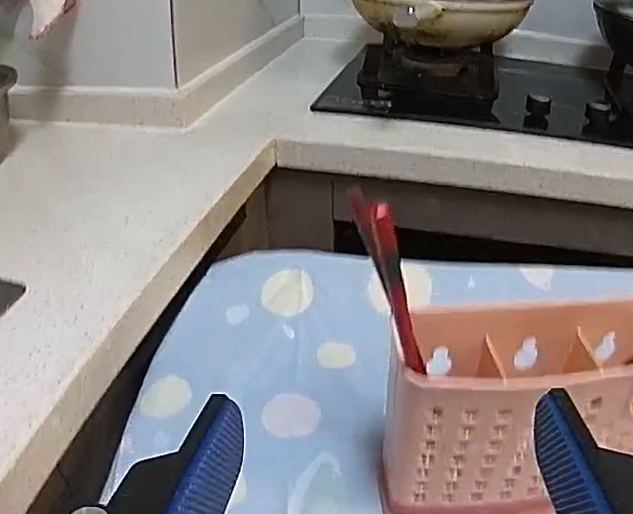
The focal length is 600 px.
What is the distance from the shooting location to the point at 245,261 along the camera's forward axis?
1.997 ft

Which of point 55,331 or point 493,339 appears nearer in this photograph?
point 493,339

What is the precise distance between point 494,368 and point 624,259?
525 millimetres

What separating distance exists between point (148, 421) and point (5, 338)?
0.452 ft

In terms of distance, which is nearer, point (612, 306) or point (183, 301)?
point (612, 306)

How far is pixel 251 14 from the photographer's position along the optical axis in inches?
39.12

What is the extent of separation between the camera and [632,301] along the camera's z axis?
0.35 m

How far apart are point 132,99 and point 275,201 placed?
254 millimetres

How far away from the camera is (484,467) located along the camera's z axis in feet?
1.10

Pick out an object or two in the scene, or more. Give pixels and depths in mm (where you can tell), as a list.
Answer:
- stove (550, 103)
- pink perforated caddy (487, 420): 308 mm

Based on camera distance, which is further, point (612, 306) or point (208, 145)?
point (208, 145)

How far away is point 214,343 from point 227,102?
48.6 cm

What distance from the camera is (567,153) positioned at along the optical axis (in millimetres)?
743

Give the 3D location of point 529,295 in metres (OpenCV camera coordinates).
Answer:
(0.205, 0.038, 0.555)

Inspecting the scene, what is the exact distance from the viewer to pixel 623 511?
2.93 inches

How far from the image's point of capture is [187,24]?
78.2 cm

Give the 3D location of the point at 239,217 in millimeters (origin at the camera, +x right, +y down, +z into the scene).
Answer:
(-92, -46, 707)

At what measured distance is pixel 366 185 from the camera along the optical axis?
0.79 metres
